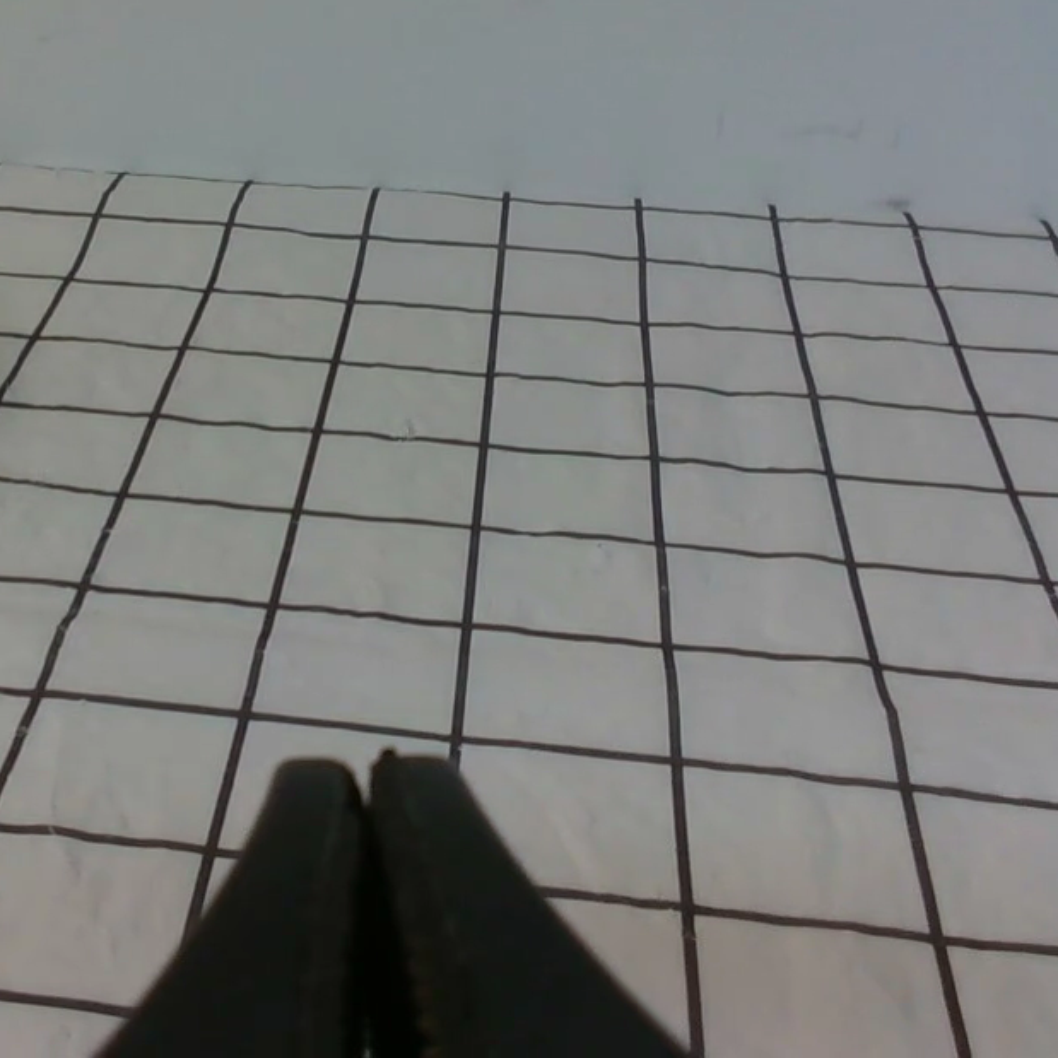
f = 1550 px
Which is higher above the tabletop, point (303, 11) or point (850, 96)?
point (303, 11)
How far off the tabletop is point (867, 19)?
0.074 metres
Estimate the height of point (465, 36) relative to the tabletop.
0.060 metres
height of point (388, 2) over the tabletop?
0.071 metres
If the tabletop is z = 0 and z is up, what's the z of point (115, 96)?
0.029 metres
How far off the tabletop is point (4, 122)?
0.016 metres
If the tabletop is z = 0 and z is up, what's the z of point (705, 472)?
0.000 metres
